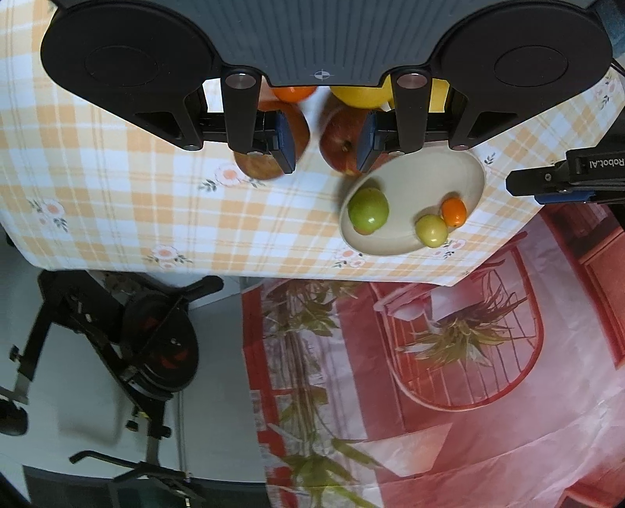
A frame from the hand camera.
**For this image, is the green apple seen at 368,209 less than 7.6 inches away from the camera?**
No

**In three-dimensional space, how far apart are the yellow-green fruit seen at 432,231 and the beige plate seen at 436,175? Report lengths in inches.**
3.1 inches

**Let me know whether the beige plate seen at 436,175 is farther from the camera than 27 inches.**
No

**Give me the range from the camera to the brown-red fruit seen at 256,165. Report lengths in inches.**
8.2 inches

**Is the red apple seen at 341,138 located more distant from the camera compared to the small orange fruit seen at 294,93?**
Yes

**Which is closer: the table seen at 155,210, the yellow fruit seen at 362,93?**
The yellow fruit

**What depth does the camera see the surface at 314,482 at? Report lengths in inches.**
24.4 inches

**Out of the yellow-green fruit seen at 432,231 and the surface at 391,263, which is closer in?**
The yellow-green fruit seen at 432,231

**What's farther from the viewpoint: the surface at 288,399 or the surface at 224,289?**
The surface at 224,289

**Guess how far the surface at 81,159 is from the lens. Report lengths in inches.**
8.1 inches

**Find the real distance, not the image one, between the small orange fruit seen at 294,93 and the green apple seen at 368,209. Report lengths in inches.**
6.1 inches

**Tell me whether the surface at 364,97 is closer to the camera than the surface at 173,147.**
Yes

